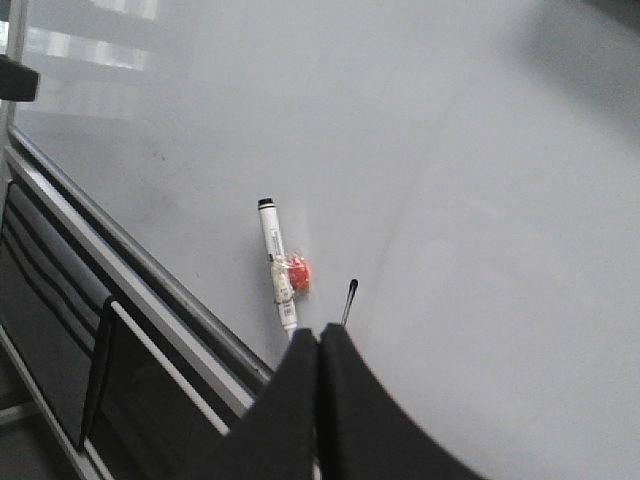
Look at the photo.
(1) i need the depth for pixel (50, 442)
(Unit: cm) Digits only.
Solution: 121
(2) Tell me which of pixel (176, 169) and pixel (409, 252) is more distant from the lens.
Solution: pixel (176, 169)
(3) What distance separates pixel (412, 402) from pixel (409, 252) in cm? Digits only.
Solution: 12
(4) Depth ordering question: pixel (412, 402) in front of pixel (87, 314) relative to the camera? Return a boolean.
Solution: True
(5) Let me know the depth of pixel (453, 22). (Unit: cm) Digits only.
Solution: 33
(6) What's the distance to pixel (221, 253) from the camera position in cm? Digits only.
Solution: 51
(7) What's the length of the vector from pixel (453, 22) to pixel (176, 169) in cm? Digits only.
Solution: 34
